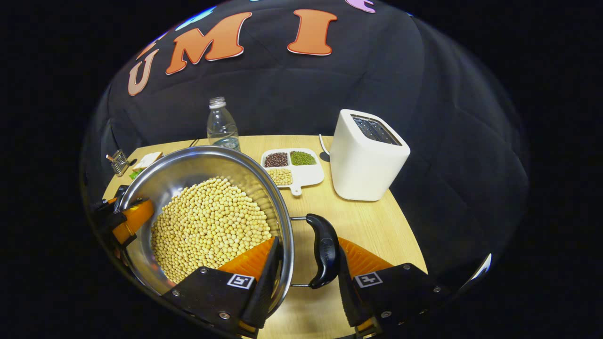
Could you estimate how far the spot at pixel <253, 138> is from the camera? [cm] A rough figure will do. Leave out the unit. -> 49
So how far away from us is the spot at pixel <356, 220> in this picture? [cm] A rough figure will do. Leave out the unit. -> 26
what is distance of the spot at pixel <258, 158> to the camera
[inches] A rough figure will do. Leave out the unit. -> 16
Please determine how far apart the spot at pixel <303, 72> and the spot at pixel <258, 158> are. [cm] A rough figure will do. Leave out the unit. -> 36
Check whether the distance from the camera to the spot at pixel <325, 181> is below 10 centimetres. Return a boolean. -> false
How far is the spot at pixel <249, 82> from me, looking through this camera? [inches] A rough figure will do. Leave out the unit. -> 16
